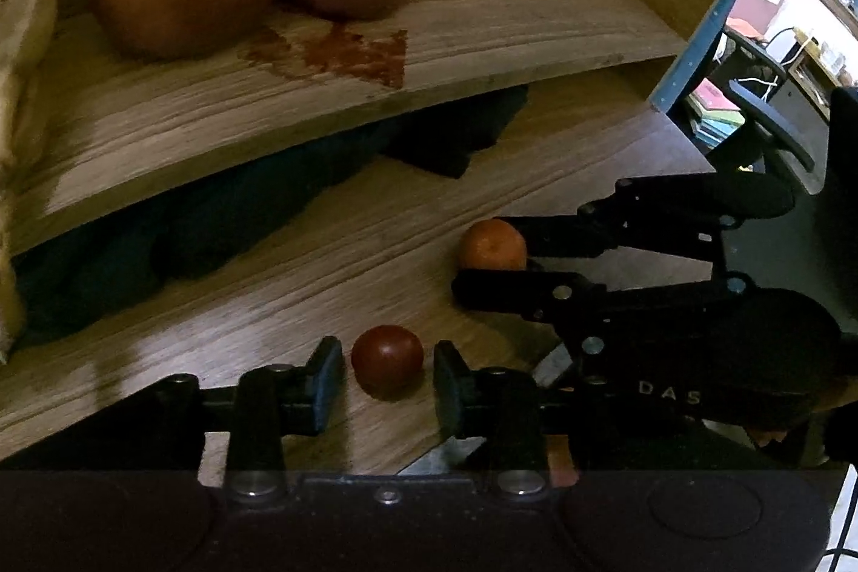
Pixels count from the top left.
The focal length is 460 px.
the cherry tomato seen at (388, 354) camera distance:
15.3 centimetres.
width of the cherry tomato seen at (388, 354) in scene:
2.5 centimetres.
